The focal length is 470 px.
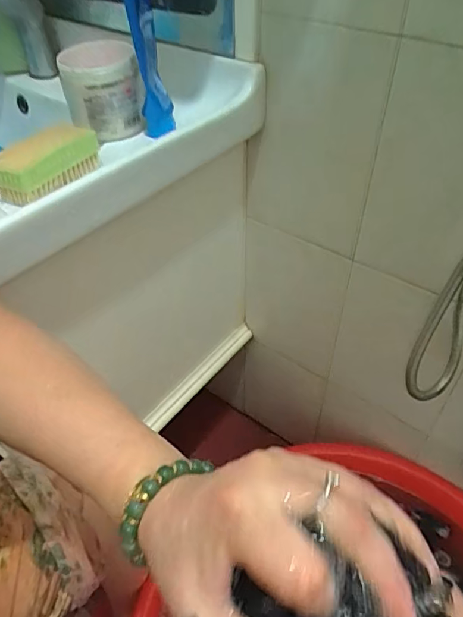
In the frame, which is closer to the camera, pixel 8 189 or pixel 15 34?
pixel 8 189

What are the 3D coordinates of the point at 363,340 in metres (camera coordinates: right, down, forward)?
(0.220, 0.053, 0.777)

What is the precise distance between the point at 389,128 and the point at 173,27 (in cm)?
33.9

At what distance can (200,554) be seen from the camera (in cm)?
20.4

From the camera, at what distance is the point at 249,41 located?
2.098 feet

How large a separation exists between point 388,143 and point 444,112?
66 mm

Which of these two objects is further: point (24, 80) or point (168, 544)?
point (24, 80)

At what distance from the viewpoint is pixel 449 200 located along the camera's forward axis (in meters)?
0.55

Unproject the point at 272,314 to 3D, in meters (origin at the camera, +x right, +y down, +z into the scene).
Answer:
(0.076, 0.012, 0.874)

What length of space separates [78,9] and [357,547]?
0.84 metres

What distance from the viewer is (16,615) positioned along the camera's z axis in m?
0.43

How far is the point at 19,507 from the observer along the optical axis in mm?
488

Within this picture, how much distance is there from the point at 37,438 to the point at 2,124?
0.76 meters

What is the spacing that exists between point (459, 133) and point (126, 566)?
2.316 feet

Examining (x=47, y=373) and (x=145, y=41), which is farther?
(x=145, y=41)

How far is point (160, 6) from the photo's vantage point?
24.85 inches

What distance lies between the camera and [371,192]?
579mm

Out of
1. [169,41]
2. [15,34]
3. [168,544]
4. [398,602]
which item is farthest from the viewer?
[15,34]

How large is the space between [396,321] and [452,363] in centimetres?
12.5

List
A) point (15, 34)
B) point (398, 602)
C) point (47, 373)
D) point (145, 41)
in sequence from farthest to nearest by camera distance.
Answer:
1. point (15, 34)
2. point (145, 41)
3. point (47, 373)
4. point (398, 602)

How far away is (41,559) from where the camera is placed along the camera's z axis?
0.47 metres

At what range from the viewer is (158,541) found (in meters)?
0.22

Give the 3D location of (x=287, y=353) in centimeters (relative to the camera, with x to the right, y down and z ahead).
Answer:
(10.8, 8.9, 91.0)
